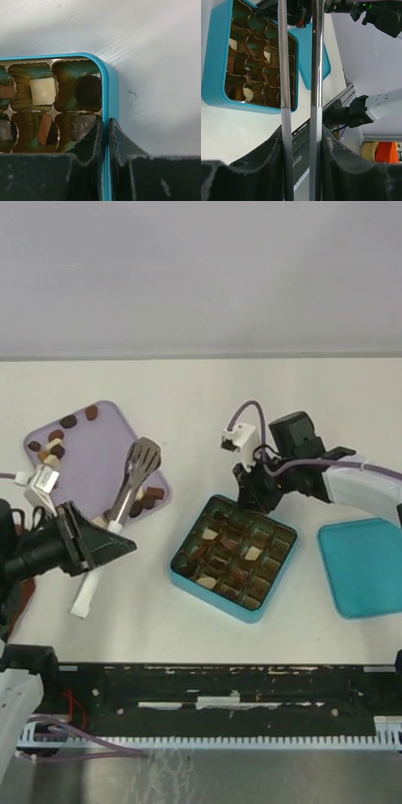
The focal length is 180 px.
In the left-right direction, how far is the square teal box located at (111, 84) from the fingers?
Right: 0.005 metres
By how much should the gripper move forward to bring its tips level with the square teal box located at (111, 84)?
0.023 metres
